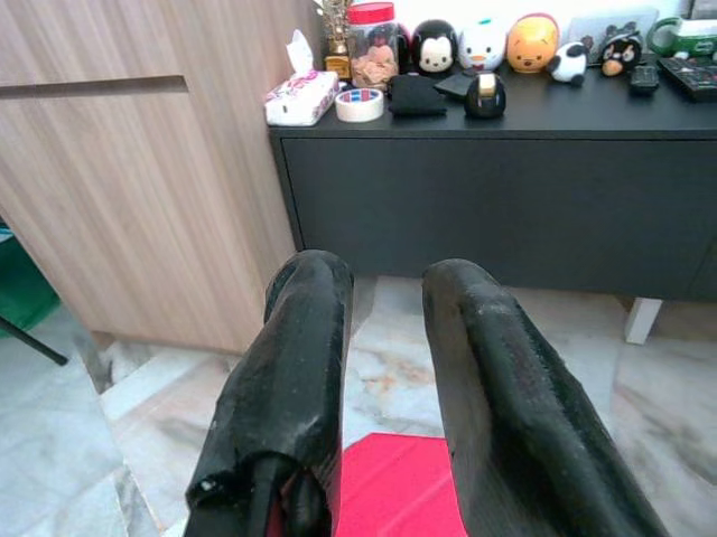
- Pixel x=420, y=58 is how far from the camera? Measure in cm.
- 96.6 cm
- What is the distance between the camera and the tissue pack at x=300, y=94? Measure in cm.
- 81.0 cm
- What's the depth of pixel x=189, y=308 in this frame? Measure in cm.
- 96.9 cm
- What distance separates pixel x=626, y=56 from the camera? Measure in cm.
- 85.8 cm
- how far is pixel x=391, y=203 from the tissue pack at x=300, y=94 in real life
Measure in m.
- 0.258 m
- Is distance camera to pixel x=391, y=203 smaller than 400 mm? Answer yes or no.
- no
